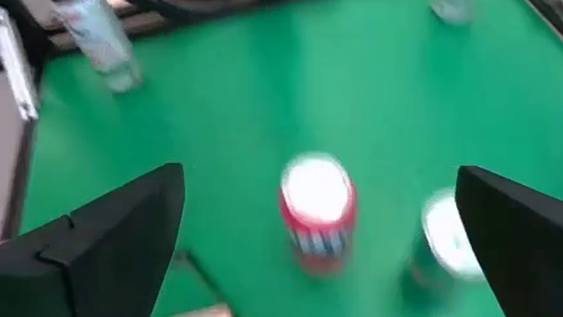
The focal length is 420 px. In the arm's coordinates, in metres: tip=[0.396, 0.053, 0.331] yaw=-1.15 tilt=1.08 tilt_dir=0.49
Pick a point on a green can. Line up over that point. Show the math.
Green can: pixel (450, 245)
Spot straight below the gripper: below the picture
Gap right in the picture ≈ 0.082 m
Gap up in the picture ≈ 0.061 m
Picture right, in the arm's axes = (cos(yaw), sin(yaw)) = (cos(-1.15), sin(-1.15)) = (0.408, -0.913)
Picture up, in the arm's axes = (-sin(yaw), cos(yaw)) = (0.913, 0.408)
Move = gap right · picture right + gap up · picture up = 0.082 · (0.408, -0.913) + 0.061 · (0.913, 0.408) = (0.089, -0.050) m
New position = tip + move = (0.396, 0.053) + (0.089, -0.050) = (0.485, 0.003) m
Distance to move = √(0.089² + (-0.050)²) = 0.102 m
Lined up before the move (within 0.02 m)? 0.102 ≥ 0.02, so no
